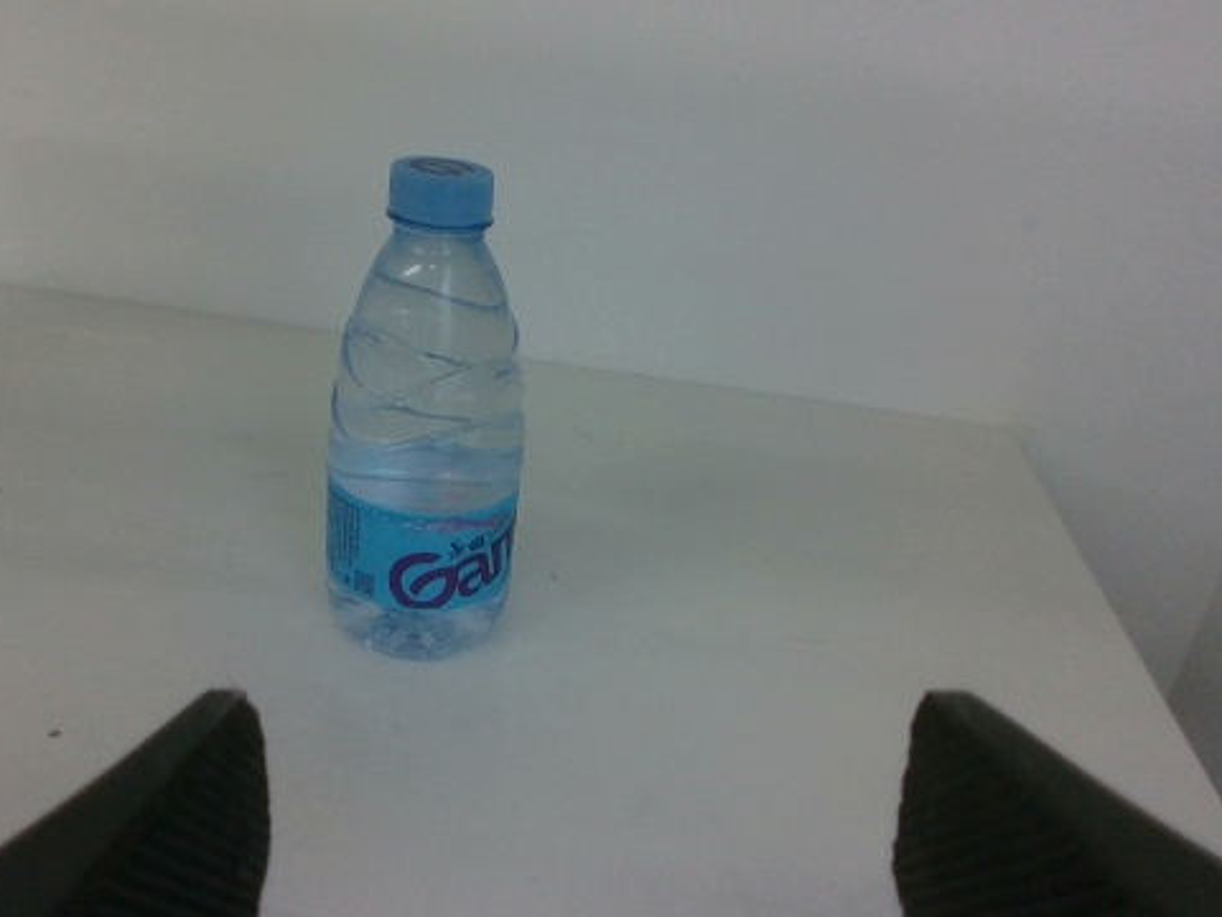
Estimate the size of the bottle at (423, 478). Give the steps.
Actual size ≈ 17.0 cm
Opposite edges: (413, 658), (442, 160)
Size in the image = √((442 − 413)² + (658 − 160)²) = 499 px
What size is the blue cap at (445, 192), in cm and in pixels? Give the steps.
Actual size ≈ 3.1 cm
Opposite edges: (391, 189), (493, 196)
Size in the image = √((493 − 391)² + (196 − 189)²) = 102 px
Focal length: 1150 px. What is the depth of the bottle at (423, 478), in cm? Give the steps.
Depth = focal length × actual size / size in the image = 1150 × 17.0 / 499 = 39.2 cm
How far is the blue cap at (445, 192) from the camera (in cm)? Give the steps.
Depth = focal length × actual size / size in the image = 1150 × 3.1 / 102 = 35.0 cm
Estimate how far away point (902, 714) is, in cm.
42.4
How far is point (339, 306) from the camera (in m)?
0.670
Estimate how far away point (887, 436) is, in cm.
64.1
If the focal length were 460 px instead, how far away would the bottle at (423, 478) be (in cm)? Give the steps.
Depth = focal length × actual size / size in the image = 460 × 17.0 / 499 = 15.7 cm
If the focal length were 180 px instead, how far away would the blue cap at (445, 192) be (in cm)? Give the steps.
Depth = focal length × actual size / size in the image = 180 × 3.1 / 102 = 5.5 cm
